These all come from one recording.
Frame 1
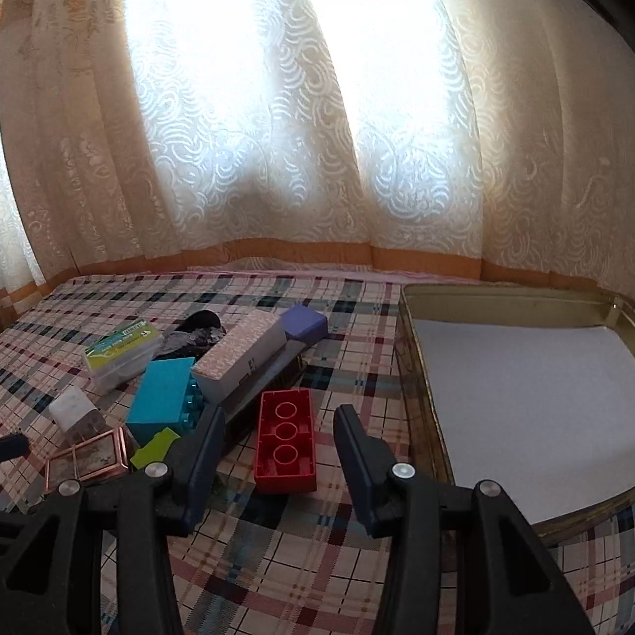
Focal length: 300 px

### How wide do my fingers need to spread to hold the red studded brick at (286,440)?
about 32 millimeters

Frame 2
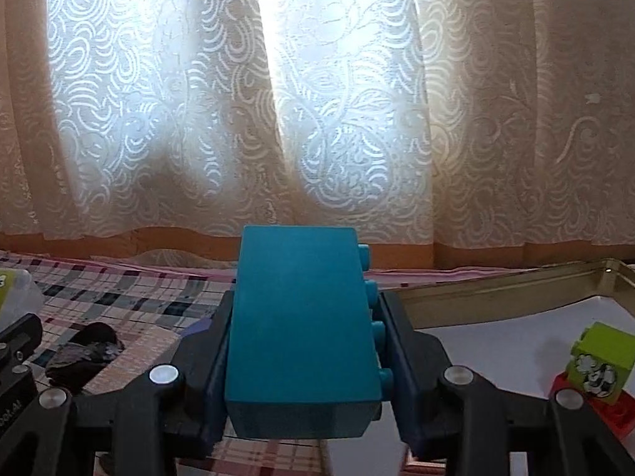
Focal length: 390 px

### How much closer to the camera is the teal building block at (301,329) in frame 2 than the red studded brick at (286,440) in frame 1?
59 millimeters

